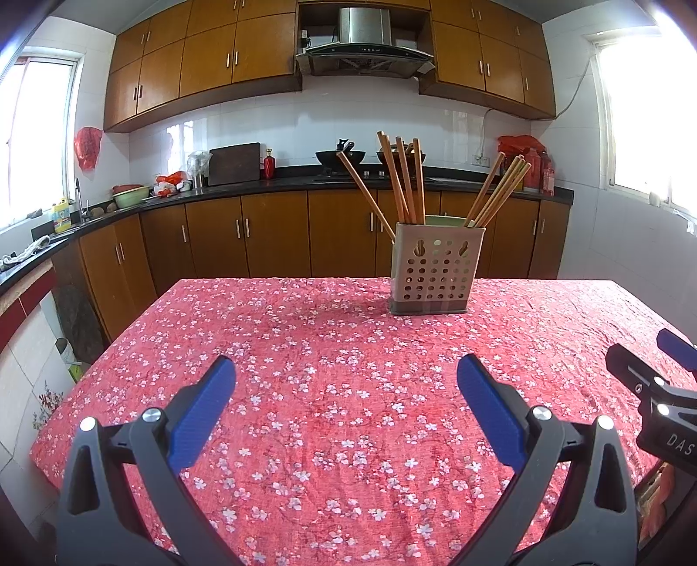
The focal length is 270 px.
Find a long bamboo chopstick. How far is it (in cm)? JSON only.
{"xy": [352, 171], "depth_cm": 30.5}
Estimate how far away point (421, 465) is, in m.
0.18
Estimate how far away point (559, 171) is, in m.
1.50
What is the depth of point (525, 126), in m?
1.69
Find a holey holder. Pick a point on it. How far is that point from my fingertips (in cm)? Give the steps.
Where the fingertips would meet: pixel (347, 354), depth ≈ 13.1 cm
Holey holder: pixel (436, 254), depth ≈ 36.0 cm
Ahead = object depth - fingertip depth = 36.0 - 13.1 = 22.9 cm
Right of the fingertips ≈ 12.5 cm
Down from the fingertips ≈ -7.7 cm
Total distance = sqrt(ahead^2 + right^2 + down^2) = sqrt(22.9^2 + 12.5^2 + (-7.7)^2) = 27.2 cm
